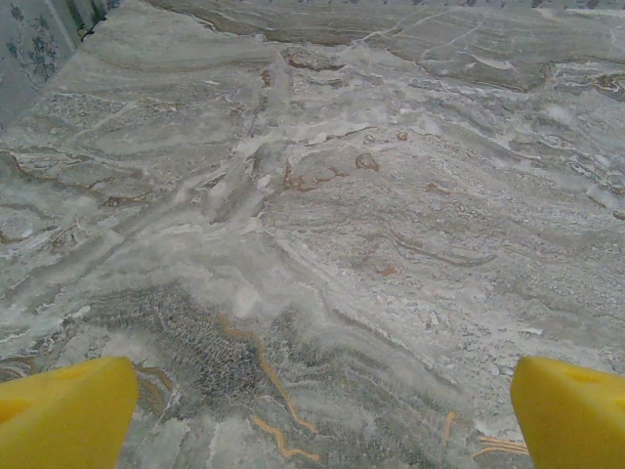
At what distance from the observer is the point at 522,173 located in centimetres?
22.1

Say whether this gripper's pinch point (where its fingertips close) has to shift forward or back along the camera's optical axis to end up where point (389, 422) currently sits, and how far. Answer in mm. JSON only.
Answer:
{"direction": "forward", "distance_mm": 49}

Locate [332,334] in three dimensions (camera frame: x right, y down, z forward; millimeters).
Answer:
(6, 42, 163)

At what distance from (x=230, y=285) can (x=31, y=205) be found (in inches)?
5.05

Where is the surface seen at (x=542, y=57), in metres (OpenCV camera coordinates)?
(0.178, -0.141, 0.300)

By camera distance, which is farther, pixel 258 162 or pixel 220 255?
pixel 258 162

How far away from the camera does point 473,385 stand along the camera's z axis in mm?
149

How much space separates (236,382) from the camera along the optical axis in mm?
151

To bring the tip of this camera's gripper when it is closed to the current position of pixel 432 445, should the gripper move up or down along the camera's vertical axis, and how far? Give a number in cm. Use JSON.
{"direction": "down", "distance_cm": 4.1}

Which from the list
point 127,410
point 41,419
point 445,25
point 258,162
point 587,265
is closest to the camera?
point 41,419

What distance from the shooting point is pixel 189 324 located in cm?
16.6

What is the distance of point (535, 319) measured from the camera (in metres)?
0.166

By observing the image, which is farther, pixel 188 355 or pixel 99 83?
pixel 99 83

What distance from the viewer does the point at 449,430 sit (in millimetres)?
140

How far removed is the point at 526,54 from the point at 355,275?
0.828ft

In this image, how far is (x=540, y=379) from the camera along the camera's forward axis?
3.22 inches

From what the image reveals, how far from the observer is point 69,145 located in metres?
0.241

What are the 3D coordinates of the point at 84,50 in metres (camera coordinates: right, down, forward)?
(-0.193, -0.153, 0.314)

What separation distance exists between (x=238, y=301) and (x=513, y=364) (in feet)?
0.389

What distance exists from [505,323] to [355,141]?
0.135m

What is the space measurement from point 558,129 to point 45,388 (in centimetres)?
28.7

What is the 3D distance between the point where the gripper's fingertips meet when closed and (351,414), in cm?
6.1

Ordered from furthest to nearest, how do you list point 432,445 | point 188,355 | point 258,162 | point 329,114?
1. point 329,114
2. point 258,162
3. point 188,355
4. point 432,445

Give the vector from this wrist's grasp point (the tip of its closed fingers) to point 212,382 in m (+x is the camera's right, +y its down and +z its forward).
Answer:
(-0.043, 0.023, 0.058)

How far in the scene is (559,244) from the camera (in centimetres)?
19.0

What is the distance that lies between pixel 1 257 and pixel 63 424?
0.539 ft

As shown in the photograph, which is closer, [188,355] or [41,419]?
[41,419]
